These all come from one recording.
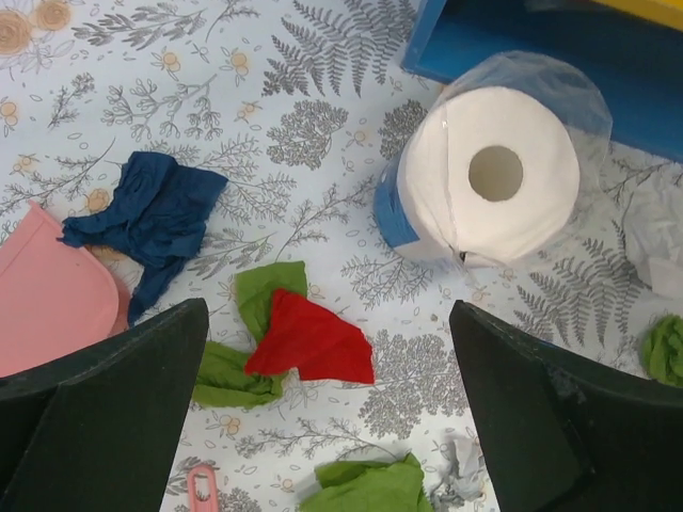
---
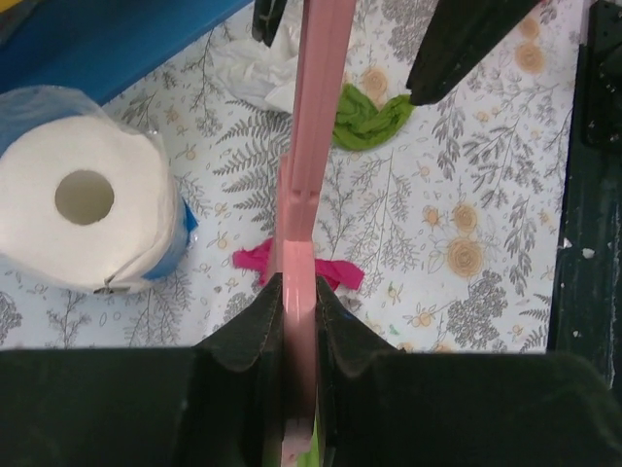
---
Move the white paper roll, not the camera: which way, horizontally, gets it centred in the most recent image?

right

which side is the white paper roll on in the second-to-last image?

right

